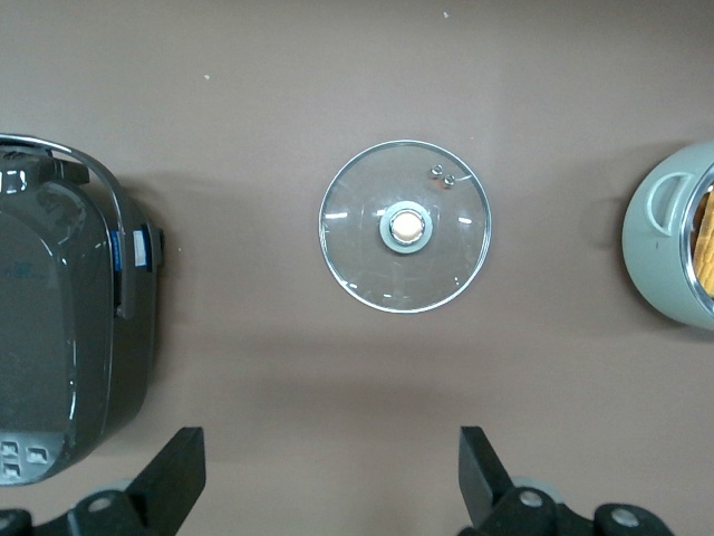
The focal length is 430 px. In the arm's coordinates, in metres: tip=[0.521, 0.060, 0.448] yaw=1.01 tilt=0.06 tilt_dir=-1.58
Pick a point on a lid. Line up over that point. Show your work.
Lid: pixel (405, 212)
Where the gripper would land: (368, 278)
Offset right in the picture ≈ 0.052 m
Offset up in the picture ≈ 0.093 m
Picture right, in the arm's axes = (cos(yaw), sin(yaw)) = (cos(1.01), sin(1.01)) = (0.532, 0.847)
Picture up, in the arm's axes = (-sin(yaw), cos(yaw)) = (-0.847, 0.532)
Move = offset right × picture right + offset up × picture up = 0.052 × (0.532, 0.847) + 0.093 × (-0.847, 0.532) = (-0.051, 0.094) m
Target = tip + move = (0.521, 0.060) + (-0.051, 0.094) = (0.470, 0.154) m
Length of the move = √((-0.051)² + 0.094²) = 0.107 m
Lined up already (within 0.02 m)? 0.107 ≥ 0.02, so no
